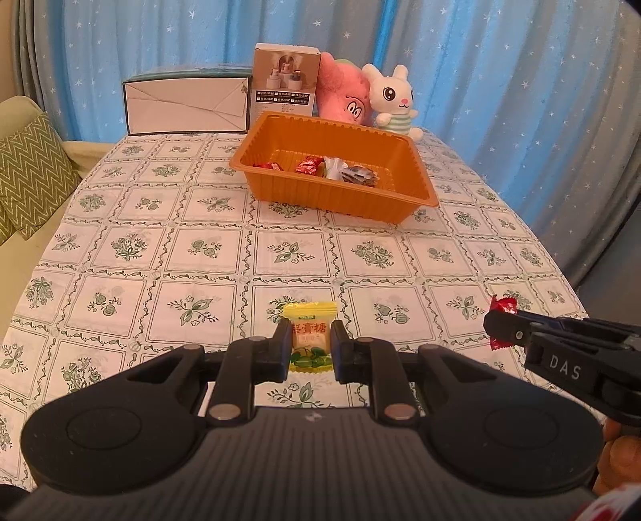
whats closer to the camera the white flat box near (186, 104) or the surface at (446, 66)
The white flat box near (186, 104)
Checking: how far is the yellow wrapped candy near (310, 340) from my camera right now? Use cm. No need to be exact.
14cm
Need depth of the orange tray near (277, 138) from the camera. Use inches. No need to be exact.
20in
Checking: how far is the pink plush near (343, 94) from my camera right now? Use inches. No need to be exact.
23in
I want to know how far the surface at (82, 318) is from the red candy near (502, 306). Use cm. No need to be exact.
38cm
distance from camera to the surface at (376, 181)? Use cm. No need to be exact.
47cm
